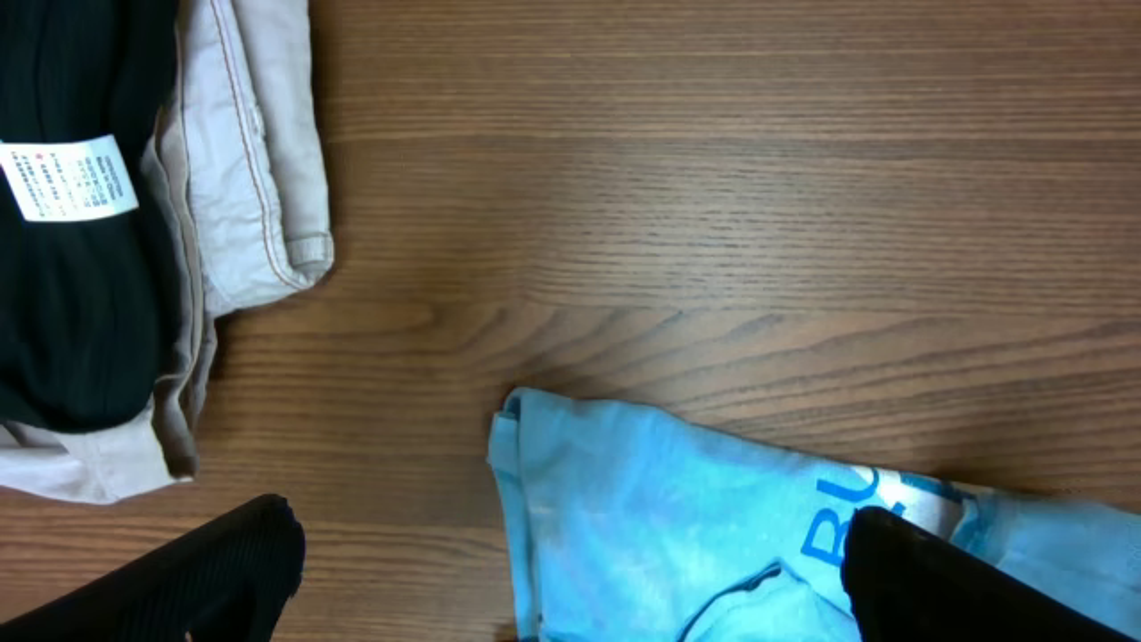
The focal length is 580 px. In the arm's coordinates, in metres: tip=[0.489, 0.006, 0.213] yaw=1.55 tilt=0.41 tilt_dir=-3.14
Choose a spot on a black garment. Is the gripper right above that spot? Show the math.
Black garment: pixel (90, 56)
Going straight down, the gripper lands at: (574, 368)
Offset right in the picture ~ -0.156 m
Offset up in the picture ~ 0.115 m
Picture right, in the arm's axes = (cos(yaw), sin(yaw)) = (cos(1.55), sin(1.55)) = (0.021, 1.000)
Picture up, in the arm's axes = (-sin(yaw), cos(yaw)) = (-1.000, 0.021)
Move = offset right * picture right + offset up * picture up = -0.156 * (0.021, 1.000) + 0.115 * (-1.000, 0.021) = (-0.118, -0.154) m
Goal = tip + move = (0.489, 0.006) + (-0.118, -0.154) = (0.371, -0.148) m
Length of the move = sqrt((-0.118)**2 + (-0.154)**2) = 0.194 m
Lined up (within 0.02 m)? 0.194 >= 0.02, so no
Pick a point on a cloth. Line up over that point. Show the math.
Cloth: pixel (660, 509)
Going straight down, the gripper lands at: (574, 368)
Offset right in the picture ~ 0.043 m
Offset up in the picture ~ -0.067 m
Picture right, in the arm's axes = (cos(yaw), sin(yaw)) = (cos(1.55), sin(1.55)) = (0.021, 1.000)
Picture up, in the arm's axes = (-sin(yaw), cos(yaw)) = (-1.000, 0.021)
Move = offset right * picture right + offset up * picture up = 0.043 * (0.021, 1.000) + (-0.067) * (-1.000, 0.021) = (0.068, 0.042) m
Goal = tip + move = (0.489, 0.006) + (0.068, 0.042) = (0.557, 0.048) m
Length of the move = sqrt(0.068**2 + 0.042**2) = 0.080 m
Already lined up (within 0.02 m)? 0.080 >= 0.02, so no
